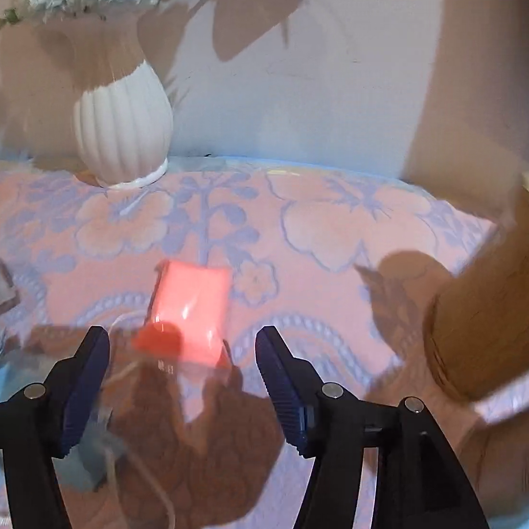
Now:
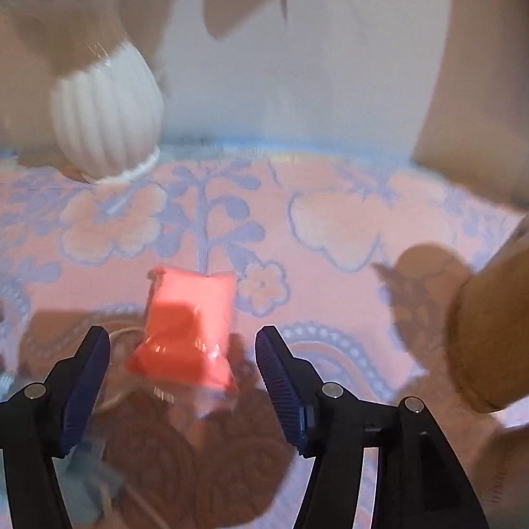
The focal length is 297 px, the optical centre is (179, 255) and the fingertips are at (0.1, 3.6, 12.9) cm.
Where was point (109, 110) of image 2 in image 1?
[125, 123]
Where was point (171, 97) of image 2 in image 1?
[180, 113]
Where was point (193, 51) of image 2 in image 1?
[203, 71]
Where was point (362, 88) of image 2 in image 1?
[354, 108]
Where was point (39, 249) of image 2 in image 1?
[55, 244]
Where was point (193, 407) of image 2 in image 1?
[191, 380]
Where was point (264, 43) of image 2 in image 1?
[267, 67]
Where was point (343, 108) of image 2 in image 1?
[336, 127]
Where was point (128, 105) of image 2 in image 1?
[142, 119]
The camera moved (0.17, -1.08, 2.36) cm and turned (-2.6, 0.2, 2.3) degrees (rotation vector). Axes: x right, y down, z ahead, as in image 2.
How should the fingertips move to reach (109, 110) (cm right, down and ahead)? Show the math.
Match in image 1: (125, 123)
Lens distortion: too large to triangulate
Estimated depth ≈ 17.8 cm
Right of the camera ≈ -4.8 cm
Down from the camera ≈ -9.7 cm
From the fingertips = (right, down, depth) − fingertips = (-4.8, -9.7, 17.8) − (0.1, 3.6, 12.9) = (-4.9, -13.3, 4.9) cm
Between the fingers? no
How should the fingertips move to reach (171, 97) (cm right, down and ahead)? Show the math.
Match in image 1: (180, 113)
Lens distortion: too large to triangulate
Estimated depth ≈ 24.3 cm
Right of the camera ≈ -0.8 cm
Down from the camera ≈ -14.4 cm
From the fingertips = (right, down, depth) − fingertips = (-0.8, -14.4, 24.3) − (0.1, 3.6, 12.9) = (-0.9, -18.0, 11.4) cm
Between the fingers? no
